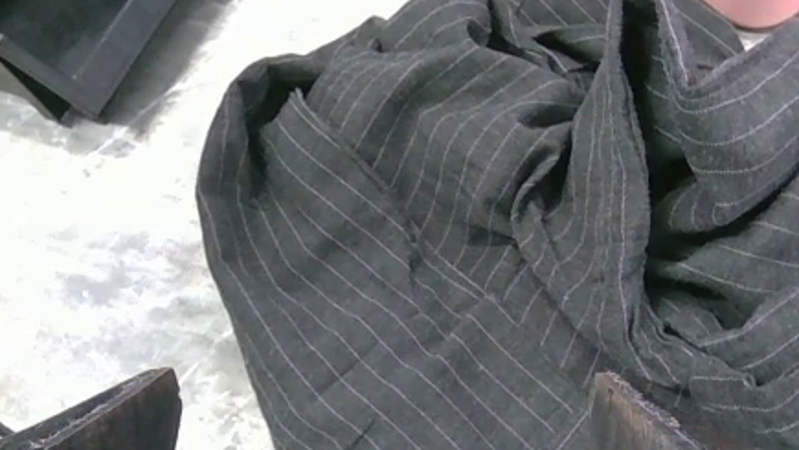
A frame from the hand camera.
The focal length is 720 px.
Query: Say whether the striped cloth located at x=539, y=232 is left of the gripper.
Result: No
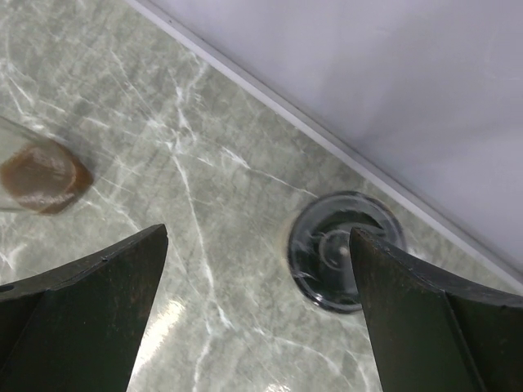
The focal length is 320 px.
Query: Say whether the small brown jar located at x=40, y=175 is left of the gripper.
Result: Yes
